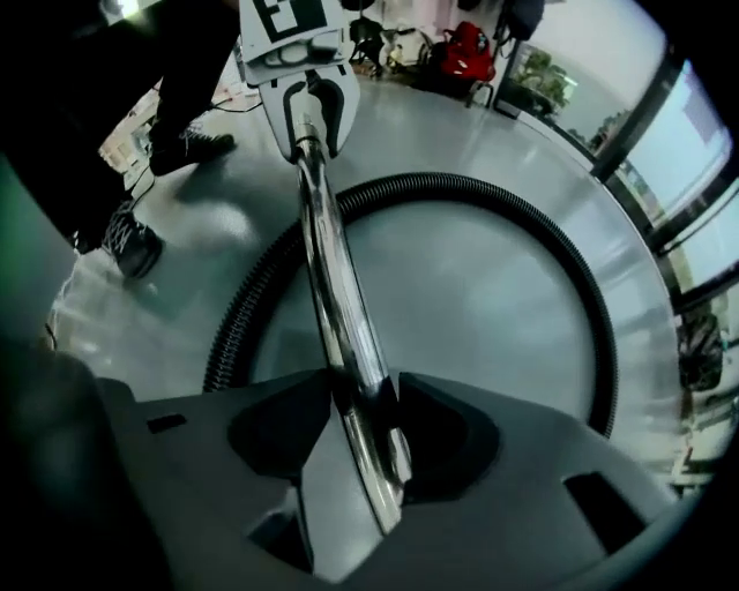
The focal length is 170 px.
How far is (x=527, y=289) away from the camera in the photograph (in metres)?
0.188

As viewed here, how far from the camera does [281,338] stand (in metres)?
0.158

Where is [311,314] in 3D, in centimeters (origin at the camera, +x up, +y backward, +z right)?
(-2.6, -16.7, -5.2)

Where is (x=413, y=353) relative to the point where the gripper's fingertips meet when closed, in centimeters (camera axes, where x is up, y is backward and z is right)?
(-1.0, -5.2, 5.4)

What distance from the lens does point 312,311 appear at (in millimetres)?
168

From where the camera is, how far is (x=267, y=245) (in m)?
0.193

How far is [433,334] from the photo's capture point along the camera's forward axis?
6.53 inches

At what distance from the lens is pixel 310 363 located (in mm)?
150

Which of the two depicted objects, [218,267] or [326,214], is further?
[218,267]

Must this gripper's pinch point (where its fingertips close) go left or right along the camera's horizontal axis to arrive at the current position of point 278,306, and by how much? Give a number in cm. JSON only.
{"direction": "left", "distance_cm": 8.1}

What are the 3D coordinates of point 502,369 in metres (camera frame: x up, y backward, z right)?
(-0.089, -0.151, 0.150)

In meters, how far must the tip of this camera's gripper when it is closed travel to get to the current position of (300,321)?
0.083

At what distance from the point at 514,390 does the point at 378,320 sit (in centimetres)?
17.5

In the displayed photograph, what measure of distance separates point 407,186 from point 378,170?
89mm

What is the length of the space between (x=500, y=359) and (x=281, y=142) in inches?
13.67

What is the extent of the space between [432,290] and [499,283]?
0.319ft

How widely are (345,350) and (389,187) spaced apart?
0.200 meters

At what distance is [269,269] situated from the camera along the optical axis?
163 mm

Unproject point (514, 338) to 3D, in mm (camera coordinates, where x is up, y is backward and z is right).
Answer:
(-59, -164, 175)

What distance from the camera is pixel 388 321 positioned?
170 millimetres

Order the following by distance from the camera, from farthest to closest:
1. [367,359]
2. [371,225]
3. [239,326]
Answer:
[371,225], [239,326], [367,359]

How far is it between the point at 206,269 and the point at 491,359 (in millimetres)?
359

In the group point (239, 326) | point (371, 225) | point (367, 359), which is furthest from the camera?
point (371, 225)

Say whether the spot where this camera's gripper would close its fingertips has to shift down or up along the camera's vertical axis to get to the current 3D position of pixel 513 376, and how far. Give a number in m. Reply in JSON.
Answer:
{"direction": "down", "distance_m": 0.046}

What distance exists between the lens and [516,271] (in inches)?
7.75

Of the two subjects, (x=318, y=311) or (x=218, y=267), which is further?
(x=218, y=267)

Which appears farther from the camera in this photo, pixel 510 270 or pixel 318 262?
pixel 510 270
